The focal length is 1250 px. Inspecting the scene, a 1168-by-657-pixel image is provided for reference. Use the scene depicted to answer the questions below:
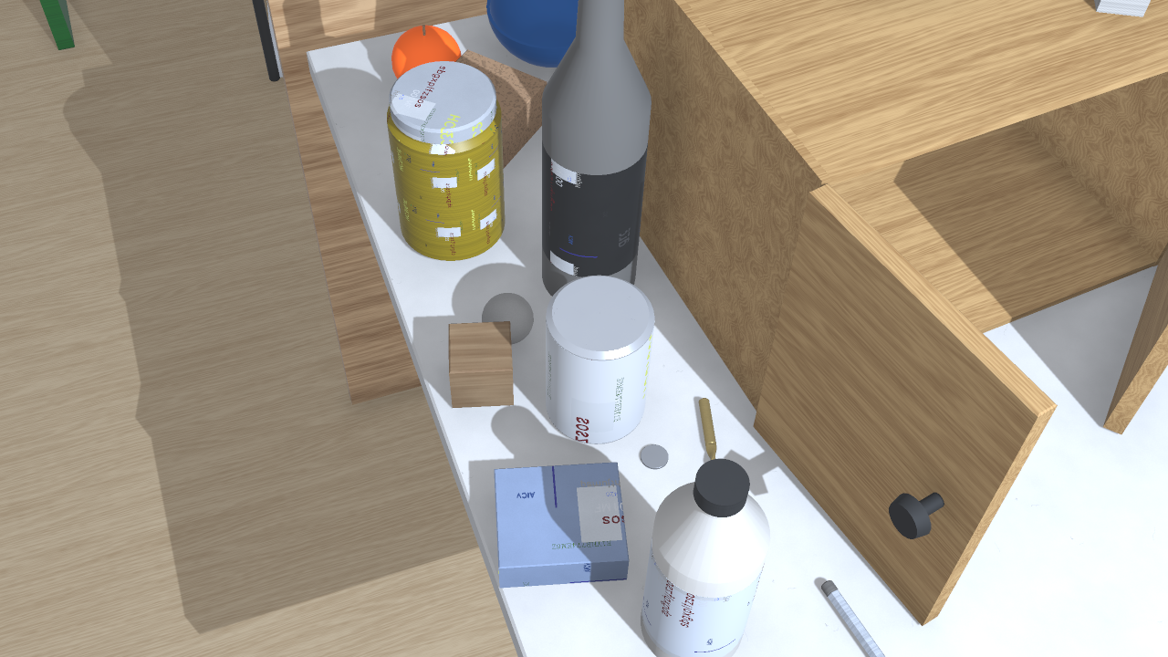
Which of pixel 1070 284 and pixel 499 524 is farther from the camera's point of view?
pixel 1070 284

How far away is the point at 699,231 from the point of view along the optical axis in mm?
922

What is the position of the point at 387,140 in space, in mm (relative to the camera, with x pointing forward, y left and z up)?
(1103, 174, 166)

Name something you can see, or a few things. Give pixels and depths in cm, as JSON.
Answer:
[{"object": "box", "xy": [560, 525], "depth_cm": 83.6}, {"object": "bottle", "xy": [704, 565], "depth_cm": 70.4}]

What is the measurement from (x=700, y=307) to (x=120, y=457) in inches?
47.53

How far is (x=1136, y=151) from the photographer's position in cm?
101.0

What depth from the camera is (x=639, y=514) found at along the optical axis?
2.875ft

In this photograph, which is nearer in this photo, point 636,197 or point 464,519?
point 636,197

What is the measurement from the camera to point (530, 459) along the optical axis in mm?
902

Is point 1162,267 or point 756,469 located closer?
point 756,469

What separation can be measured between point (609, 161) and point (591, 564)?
27.4 centimetres

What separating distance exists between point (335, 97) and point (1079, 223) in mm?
661

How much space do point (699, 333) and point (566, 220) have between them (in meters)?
0.147

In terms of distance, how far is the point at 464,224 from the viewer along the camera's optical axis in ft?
3.214

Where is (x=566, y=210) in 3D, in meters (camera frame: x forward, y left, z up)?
(0.907, 0.013, 0.086)

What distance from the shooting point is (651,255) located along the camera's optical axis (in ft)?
3.369

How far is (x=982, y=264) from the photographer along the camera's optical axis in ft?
3.354

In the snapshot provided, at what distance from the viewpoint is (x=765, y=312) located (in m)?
0.863
